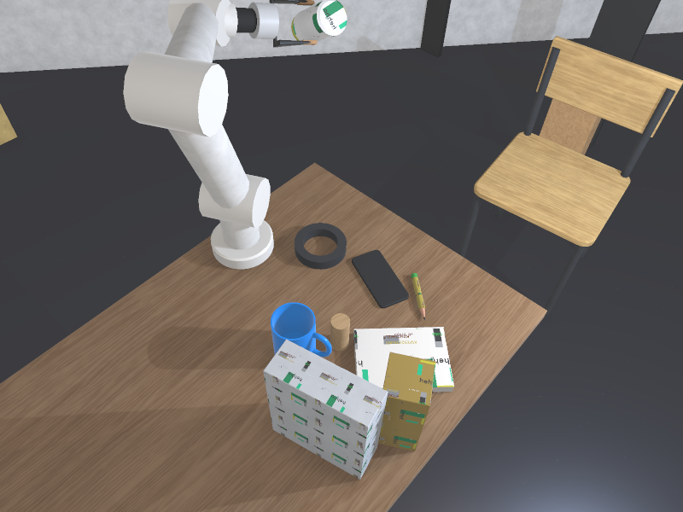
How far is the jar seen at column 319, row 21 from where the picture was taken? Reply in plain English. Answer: I'd say 52.6 in.
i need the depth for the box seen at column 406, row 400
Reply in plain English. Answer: That's 33.1 in.
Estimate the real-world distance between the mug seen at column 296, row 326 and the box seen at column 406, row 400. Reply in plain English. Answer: My estimate is 12.9 in.
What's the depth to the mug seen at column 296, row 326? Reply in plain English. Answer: The camera is 43.3 in from the mug seen at column 296, row 326.
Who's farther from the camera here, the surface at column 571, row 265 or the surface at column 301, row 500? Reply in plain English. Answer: Looks like the surface at column 571, row 265.
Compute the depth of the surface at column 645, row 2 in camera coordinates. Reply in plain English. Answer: That's 91.4 in.
